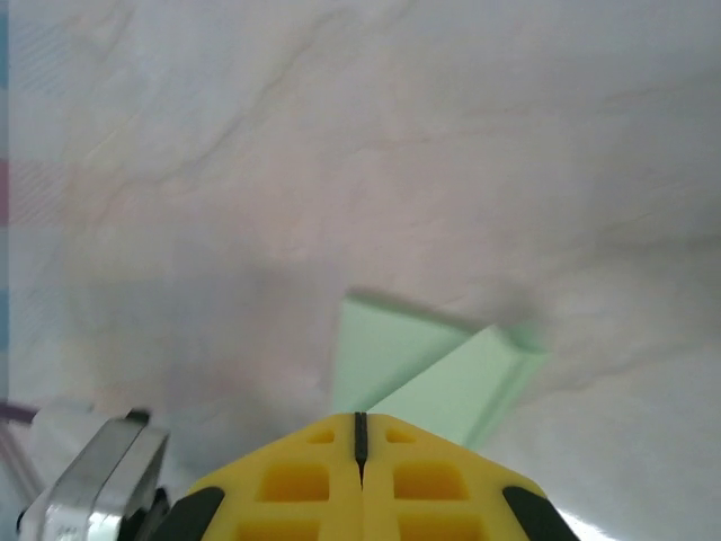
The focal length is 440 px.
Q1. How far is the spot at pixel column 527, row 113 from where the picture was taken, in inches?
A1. Close to 5.3 in.

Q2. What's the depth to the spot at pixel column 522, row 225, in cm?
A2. 13.7 cm or so.

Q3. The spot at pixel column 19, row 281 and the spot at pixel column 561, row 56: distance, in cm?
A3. I get 61.0 cm.

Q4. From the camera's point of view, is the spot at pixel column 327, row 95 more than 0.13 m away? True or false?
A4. True.

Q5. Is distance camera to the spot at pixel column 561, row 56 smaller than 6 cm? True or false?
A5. False.

